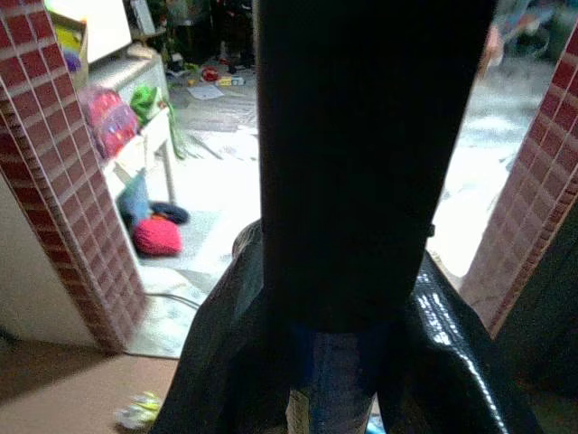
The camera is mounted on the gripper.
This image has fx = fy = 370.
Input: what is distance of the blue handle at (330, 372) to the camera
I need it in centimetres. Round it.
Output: The depth is 7 cm.
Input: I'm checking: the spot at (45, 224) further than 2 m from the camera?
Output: no
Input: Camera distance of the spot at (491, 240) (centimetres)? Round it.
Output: Maybe 81 cm.
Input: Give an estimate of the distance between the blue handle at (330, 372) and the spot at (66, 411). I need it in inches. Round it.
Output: ~41 in
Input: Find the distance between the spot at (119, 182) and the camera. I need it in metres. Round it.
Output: Approximately 0.97 m.
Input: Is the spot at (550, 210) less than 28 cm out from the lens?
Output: no
